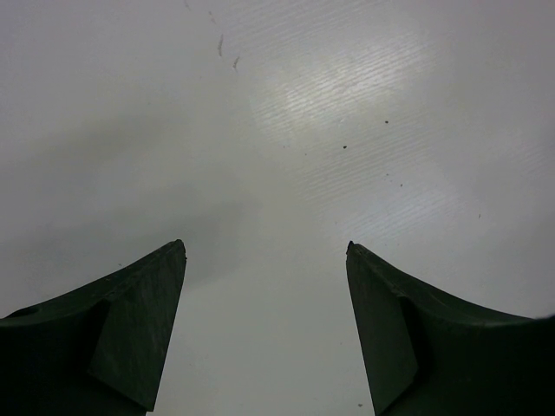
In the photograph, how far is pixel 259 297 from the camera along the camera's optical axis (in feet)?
1.070

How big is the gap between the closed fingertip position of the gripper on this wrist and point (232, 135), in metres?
0.161

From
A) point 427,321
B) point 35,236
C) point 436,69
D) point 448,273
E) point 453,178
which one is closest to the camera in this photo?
point 427,321

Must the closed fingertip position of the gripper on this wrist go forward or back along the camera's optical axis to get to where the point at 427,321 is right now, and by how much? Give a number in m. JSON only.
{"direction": "back", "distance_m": 0.079}

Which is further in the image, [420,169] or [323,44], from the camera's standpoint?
[420,169]

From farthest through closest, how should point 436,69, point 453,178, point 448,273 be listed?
point 448,273, point 453,178, point 436,69

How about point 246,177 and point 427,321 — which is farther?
point 246,177

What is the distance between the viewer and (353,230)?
32.8 centimetres

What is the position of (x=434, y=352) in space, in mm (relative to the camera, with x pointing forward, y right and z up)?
(67, 31, -29)

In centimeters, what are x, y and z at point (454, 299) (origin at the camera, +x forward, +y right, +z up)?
(8.5, 4.4, -2.3)

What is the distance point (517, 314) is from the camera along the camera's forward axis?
39.1 cm

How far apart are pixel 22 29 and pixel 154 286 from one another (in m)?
0.247

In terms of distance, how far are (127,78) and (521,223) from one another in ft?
1.336

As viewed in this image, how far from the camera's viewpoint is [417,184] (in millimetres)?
328

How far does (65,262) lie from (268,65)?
0.237 meters

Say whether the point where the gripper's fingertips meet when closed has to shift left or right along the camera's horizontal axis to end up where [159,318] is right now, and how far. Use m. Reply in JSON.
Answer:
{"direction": "left", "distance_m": 0.035}

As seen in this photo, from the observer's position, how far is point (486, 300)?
378 millimetres

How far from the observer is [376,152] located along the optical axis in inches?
12.30

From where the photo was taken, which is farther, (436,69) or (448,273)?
(448,273)

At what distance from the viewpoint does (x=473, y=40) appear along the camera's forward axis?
0.303 meters

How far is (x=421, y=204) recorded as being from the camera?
334 mm

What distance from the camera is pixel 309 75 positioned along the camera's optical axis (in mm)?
285

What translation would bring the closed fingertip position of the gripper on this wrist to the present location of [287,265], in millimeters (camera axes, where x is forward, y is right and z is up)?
(174, 13, -36)

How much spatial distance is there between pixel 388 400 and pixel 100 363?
7.6cm

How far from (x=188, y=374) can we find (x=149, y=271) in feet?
0.889

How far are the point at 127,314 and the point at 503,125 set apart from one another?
0.368 metres

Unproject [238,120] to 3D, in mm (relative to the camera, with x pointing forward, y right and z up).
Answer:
(283, -36, 73)
